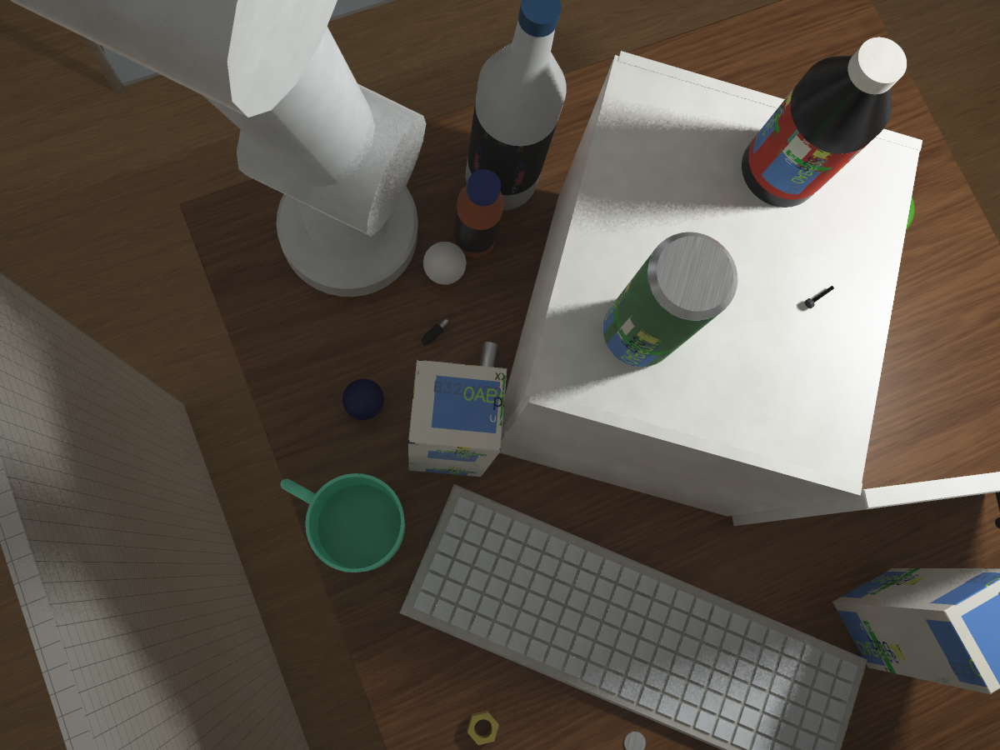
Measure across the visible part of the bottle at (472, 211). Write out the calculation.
Real span ≈ 4.1 cm
Opposite edges: (457, 208), (500, 218)
Span in the image = √((500 - 457)² + (218 - 208)²) = 44 px
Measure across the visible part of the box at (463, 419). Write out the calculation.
Real span ≈ 7.0 cm
Opposite edges: (411, 414), (502, 423)
Span in the image = √((502 - 411)² + (423 - 414)²) = 91 px
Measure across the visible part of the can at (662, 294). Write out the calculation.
Real span ≈ 5.0 cm
Opposite edges: (638, 270), (698, 330)
Span in the image = √((698 - 638)² + (330 - 270)²) = 85 px
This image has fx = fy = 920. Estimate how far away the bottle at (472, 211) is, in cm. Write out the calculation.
Depth = focal length · real span / span in the image = 920 · 4.1 / 44 = 85.7 cm
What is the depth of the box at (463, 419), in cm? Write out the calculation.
Depth = focal length · real span / span in the image = 920 · 7.0 / 91 = 70.8 cm
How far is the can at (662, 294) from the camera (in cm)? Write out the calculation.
Depth = focal length · real span / span in the image = 920 · 5.0 / 85 = 54.1 cm
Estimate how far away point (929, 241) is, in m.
0.996
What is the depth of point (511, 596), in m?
0.860
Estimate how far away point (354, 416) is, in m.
0.872
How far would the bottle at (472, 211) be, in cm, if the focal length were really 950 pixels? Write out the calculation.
Depth = focal length · real span / span in the image = 950 · 4.1 / 44 = 88.5 cm
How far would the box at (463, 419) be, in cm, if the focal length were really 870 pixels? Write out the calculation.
Depth = focal length · real span / span in the image = 870 · 7.0 / 91 = 66.9 cm
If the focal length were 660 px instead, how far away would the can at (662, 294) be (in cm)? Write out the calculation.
Depth = focal length · real span / span in the image = 660 · 5.0 / 85 = 38.8 cm
